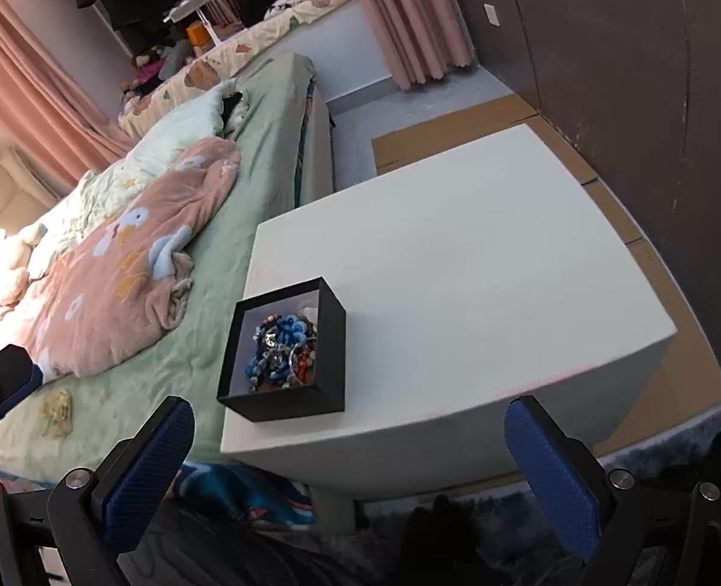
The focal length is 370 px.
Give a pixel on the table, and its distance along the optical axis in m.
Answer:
(462, 265), 0.359 m

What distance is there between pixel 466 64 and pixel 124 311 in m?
1.74

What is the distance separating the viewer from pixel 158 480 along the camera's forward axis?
3.08 inches

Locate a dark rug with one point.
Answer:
(673, 458)

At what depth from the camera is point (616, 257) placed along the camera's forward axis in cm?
28.0

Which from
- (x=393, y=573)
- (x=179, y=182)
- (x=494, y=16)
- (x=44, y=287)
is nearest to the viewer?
(x=393, y=573)

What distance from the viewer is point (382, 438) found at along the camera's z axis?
0.996 ft

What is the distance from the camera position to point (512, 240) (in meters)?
0.35

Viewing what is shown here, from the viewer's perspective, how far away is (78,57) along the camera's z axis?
140.2 cm

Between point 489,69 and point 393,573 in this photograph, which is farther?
point 489,69

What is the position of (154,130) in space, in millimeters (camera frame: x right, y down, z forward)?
(-680, -542, 1009)

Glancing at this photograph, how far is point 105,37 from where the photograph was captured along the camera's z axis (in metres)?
1.65

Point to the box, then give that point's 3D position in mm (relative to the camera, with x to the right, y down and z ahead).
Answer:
(322, 362), at (-31, 56, 299)

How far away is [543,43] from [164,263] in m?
1.15

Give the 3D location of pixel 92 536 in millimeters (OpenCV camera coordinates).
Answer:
(-50, 46, 45)

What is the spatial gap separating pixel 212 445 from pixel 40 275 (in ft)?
4.12

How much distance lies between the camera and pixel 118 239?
622 mm

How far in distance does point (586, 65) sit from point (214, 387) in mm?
1035

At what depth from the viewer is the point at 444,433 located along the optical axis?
0.31 meters
